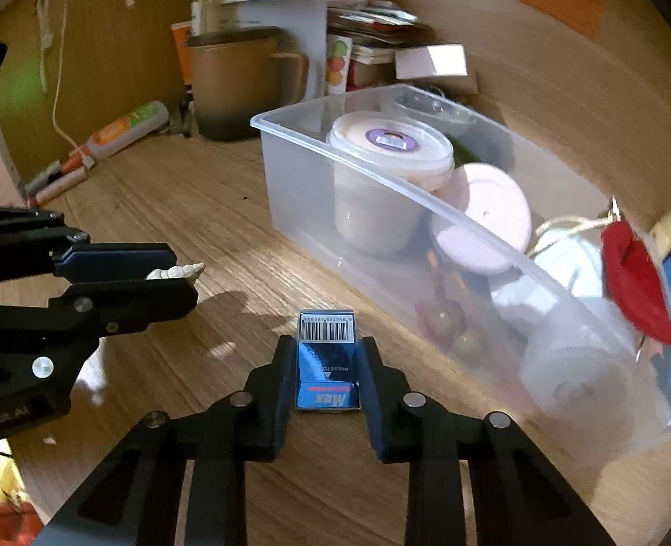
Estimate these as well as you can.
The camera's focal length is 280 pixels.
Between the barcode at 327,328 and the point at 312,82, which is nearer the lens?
the barcode at 327,328

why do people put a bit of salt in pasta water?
it seasons the pasta as it cooks so it doesn't taste bland.

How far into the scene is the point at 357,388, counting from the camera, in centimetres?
11.2 cm

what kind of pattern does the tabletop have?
it has a light brown wood grain pattern.

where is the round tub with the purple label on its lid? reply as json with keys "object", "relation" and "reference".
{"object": "round tub with purple label", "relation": "in", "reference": "clear plastic bin"}

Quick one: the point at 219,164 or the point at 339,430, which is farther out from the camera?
the point at 219,164

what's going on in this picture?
black robot gripper jaws are around a small blue box on a wooden surface, with a clear plastic bin of odds and ends, a mug and another black gripper nearby.

